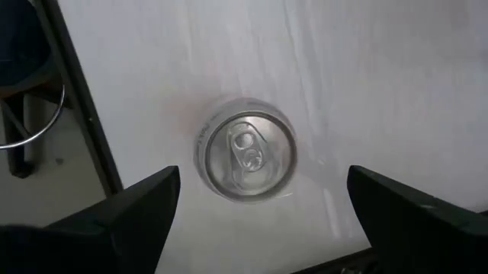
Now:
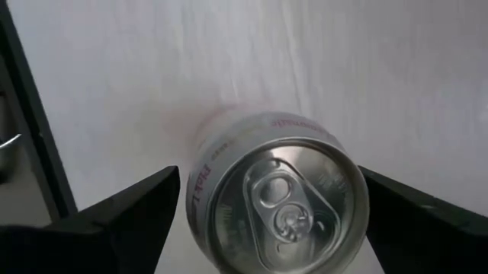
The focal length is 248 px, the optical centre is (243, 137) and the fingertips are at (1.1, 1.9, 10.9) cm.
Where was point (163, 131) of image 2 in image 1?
[179, 116]
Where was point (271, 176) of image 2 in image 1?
[243, 132]
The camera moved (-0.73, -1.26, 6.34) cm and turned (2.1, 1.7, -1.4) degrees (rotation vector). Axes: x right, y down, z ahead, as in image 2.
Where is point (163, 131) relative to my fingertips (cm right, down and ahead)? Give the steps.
Match in image 1: (179, 116)
Lens distortion: small
With the camera's turn undone = (179, 116) rotated by (-2.1, -1.7, 1.4) degrees = (172, 123)
Shift in x = 172 - 163 = 9 px, too small to triangulate
Estimated depth ≈ 19.7 cm
Right of the camera = (x - centre x) × depth / focal length = (163 - 243) × 19.7 / 248 = -6.4 cm
Down from the camera = (y - centre y) × depth / focal length = (131 - 137) × 19.7 / 248 = -0.5 cm
From the fingertips = (right, down, depth) - fingertips = (-6.4, -0.5, 19.7) - (1.1, 1.9, 10.9) = (-7.5, -2.4, 8.8) cm
Between the fingers? no
